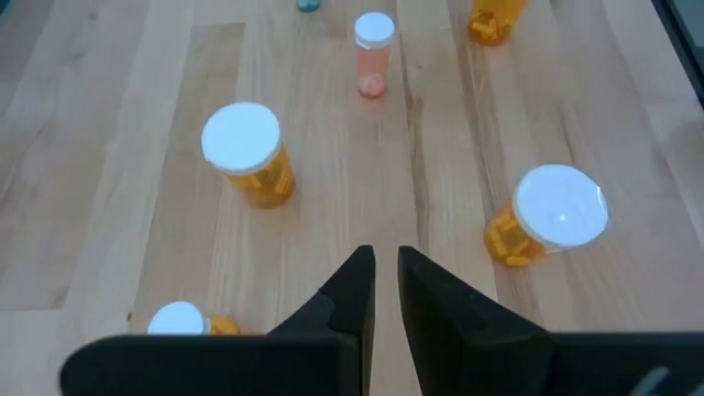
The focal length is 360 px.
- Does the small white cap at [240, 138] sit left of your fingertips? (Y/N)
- Y.
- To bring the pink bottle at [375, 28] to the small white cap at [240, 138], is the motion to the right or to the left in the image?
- Left.
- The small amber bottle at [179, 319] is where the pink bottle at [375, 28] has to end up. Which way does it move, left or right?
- Left.
